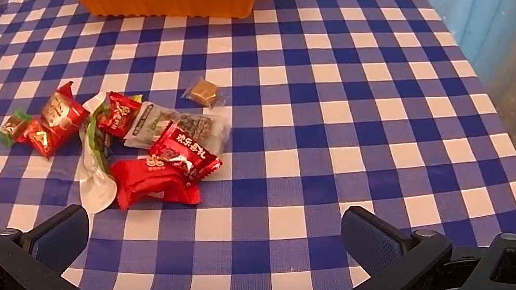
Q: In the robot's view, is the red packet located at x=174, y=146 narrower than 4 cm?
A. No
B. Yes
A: B. Yes
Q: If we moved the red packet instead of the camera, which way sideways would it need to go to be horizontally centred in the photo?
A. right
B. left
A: A. right
